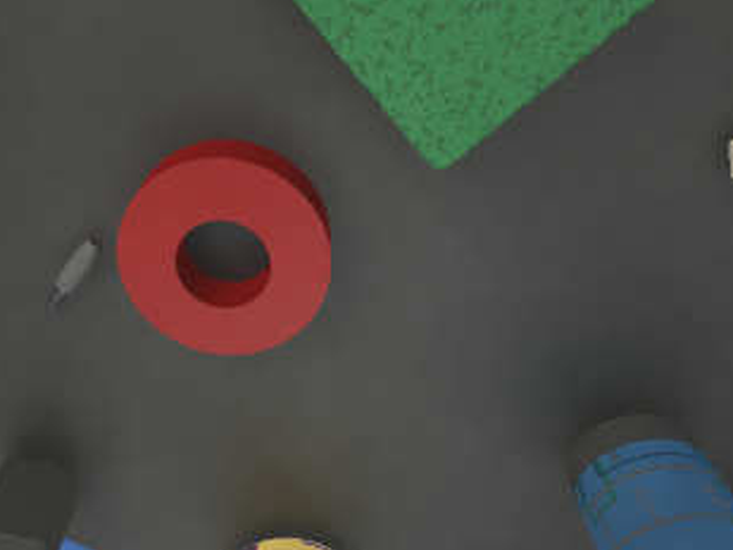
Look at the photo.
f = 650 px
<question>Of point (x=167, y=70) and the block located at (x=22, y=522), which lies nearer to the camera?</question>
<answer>point (x=167, y=70)</answer>
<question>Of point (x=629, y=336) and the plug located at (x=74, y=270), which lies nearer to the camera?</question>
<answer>the plug located at (x=74, y=270)</answer>
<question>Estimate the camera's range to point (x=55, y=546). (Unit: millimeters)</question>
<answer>258mm</answer>
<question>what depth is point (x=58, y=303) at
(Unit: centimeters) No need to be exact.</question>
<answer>23cm</answer>
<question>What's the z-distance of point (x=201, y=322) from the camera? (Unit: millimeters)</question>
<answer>221mm</answer>
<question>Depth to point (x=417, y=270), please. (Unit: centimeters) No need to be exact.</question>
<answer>24cm</answer>
